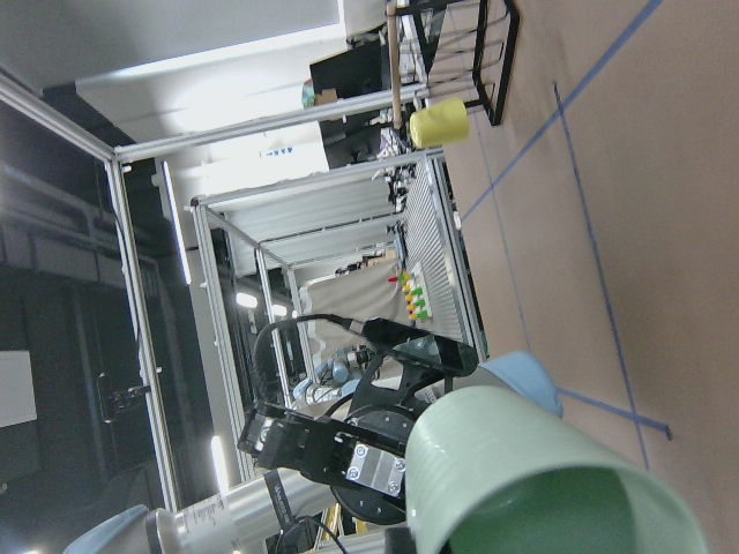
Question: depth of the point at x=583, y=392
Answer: 82.9 cm.

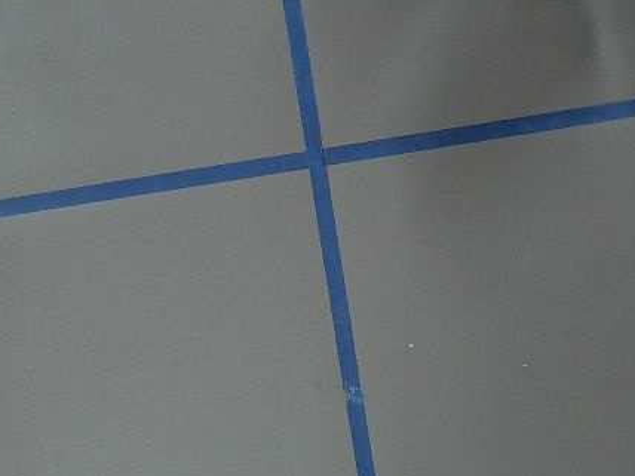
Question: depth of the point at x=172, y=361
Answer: 39.6 cm.

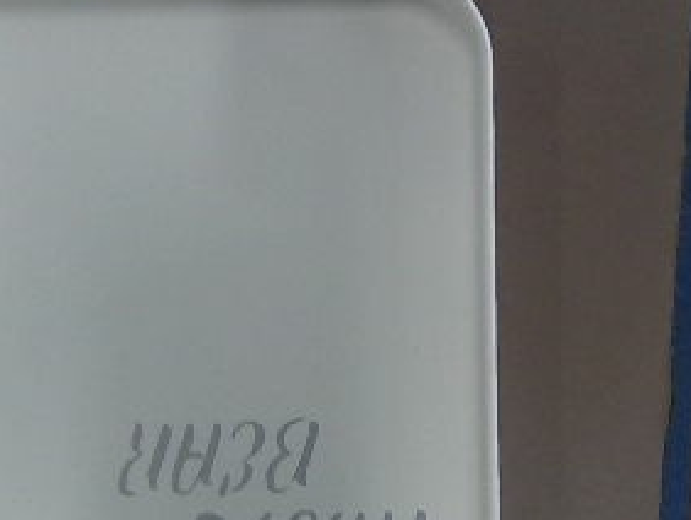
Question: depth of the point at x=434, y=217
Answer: 37.4 cm.

